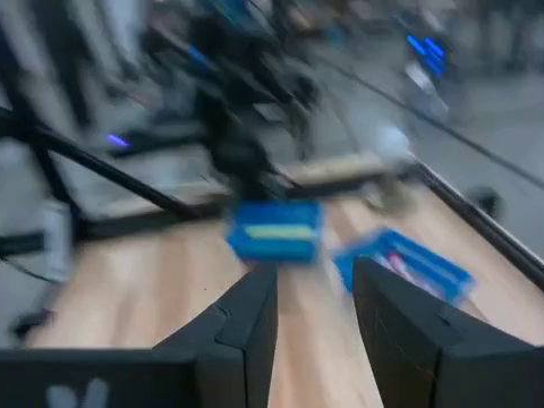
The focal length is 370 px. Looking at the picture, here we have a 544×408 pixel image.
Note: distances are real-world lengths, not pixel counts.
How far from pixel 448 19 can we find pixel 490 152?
196.7 cm

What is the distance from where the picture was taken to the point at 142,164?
3.658 feet

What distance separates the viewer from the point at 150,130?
110.1 cm

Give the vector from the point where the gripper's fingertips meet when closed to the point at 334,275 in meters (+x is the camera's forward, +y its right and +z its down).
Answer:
(0.458, 0.084, 0.092)

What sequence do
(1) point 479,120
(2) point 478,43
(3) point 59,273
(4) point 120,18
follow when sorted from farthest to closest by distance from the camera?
(2) point 478,43
(4) point 120,18
(1) point 479,120
(3) point 59,273

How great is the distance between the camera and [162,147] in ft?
3.601

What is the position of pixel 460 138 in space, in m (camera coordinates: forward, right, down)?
(2.929, 1.527, -0.527)

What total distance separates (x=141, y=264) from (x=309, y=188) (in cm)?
36.4

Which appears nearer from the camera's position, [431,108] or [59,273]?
[59,273]

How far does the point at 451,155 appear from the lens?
2.701 m

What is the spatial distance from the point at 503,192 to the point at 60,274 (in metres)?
2.372

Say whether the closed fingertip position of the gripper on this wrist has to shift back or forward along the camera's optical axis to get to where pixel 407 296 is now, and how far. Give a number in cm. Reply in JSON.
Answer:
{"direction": "back", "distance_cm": 3.2}

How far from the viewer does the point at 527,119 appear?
303.4cm

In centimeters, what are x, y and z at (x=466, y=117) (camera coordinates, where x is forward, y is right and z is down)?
(328.6, 176.7, -78.8)

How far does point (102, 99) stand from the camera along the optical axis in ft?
11.598

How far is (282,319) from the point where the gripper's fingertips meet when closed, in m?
0.422

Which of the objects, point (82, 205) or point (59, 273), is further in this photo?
point (82, 205)

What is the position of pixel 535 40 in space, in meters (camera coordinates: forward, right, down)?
(3.738, 2.748, -1.708)

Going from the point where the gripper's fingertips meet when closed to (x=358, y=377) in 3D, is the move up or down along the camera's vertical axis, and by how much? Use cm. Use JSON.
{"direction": "down", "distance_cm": 18.0}

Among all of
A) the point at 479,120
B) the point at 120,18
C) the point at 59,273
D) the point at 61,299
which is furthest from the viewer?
the point at 120,18

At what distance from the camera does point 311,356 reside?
0.449m

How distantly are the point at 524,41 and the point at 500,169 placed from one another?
225.9 cm

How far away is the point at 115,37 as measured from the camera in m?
3.487

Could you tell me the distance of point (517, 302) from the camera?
47.2 centimetres

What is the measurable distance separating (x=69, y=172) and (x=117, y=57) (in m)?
3.343

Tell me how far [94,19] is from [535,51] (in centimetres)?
441.5

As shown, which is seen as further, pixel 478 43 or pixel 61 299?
pixel 478 43
